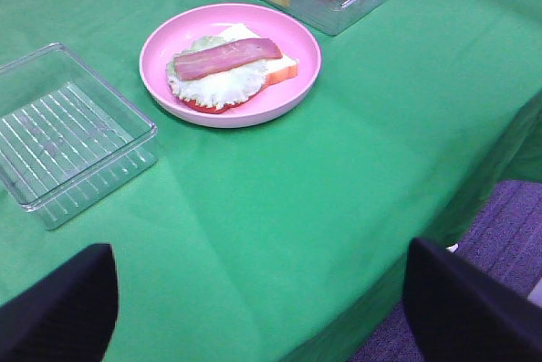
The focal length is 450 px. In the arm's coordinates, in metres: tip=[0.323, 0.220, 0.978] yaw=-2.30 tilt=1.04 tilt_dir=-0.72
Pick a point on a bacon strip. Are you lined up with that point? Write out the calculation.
Bacon strip: pixel (235, 54)
Going straight down, the gripper lands: below the image
Gap right in the image ≈ -0.023 m
Gap up in the image ≈ 0.366 m
Image right, in the arm's axes = (cos(yaw), sin(yaw)) = (cos(-2.30), sin(-2.30)) = (-0.666, -0.746)
Image up, in the arm's axes = (-sin(yaw), cos(yaw)) = (0.746, -0.666)
Move = gap right * image right + gap up * image up = -0.023 * (-0.666, -0.746) + 0.366 * (0.746, -0.666) = (0.288, -0.227) m
New position = tip + move = (0.323, 0.220) + (0.288, -0.227) = (0.611, -0.007) m
Length of the move = sqrt(0.288^2 + (-0.227)^2) = 0.367 m
Lined up (within 0.02 m)? 0.367 >= 0.02, so no
